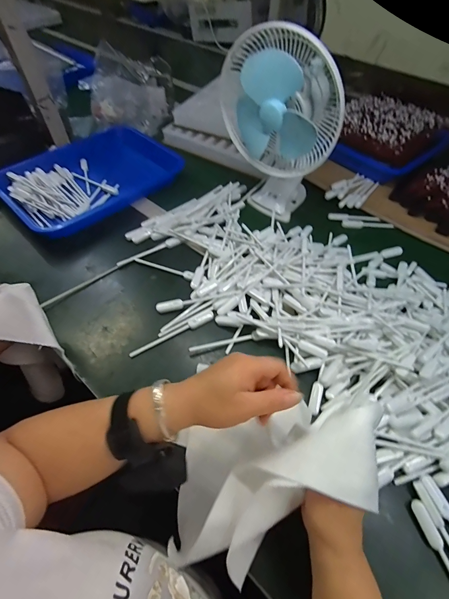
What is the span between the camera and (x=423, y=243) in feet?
1.994

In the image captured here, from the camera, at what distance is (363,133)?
70.6 cm

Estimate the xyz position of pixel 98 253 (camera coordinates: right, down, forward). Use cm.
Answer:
(-25.6, -9.5, 61.1)

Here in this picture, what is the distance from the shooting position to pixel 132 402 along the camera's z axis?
0.299 metres

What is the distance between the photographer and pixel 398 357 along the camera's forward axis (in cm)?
41.1

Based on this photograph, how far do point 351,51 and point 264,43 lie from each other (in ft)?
7.067

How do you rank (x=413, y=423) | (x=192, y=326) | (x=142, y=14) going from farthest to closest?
(x=142, y=14) > (x=192, y=326) > (x=413, y=423)

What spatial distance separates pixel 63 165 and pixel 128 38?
1.417 metres

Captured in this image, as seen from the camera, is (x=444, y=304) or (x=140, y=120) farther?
(x=140, y=120)

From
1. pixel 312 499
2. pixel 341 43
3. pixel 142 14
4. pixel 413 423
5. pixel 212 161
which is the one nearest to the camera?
pixel 312 499

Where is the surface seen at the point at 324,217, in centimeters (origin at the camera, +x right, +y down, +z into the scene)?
(22.2, -18.1, 66.4)

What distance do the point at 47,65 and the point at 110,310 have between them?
601mm

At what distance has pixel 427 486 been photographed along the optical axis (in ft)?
1.171

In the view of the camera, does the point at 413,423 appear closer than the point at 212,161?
Yes

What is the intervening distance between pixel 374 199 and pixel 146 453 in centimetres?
67.2

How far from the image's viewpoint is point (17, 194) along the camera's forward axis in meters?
0.629

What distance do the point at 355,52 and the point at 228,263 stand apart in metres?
2.320

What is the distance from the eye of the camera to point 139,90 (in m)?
0.828

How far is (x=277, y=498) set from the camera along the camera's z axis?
0.971 feet

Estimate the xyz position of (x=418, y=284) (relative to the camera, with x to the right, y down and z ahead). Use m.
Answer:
(0.348, -0.026, 0.538)

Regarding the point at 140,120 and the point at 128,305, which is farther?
the point at 140,120

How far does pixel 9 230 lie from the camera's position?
2.049ft

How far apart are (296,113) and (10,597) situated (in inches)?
23.49
